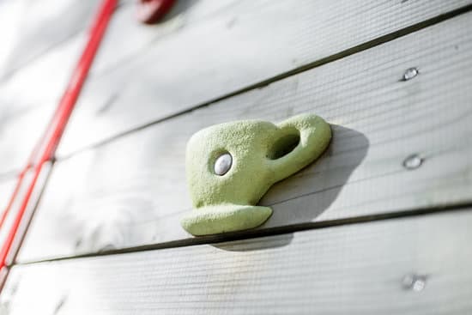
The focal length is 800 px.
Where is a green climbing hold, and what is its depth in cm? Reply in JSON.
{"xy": [246, 169], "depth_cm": 66.6}
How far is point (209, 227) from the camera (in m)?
0.67
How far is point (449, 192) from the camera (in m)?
0.58
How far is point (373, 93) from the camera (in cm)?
66.4
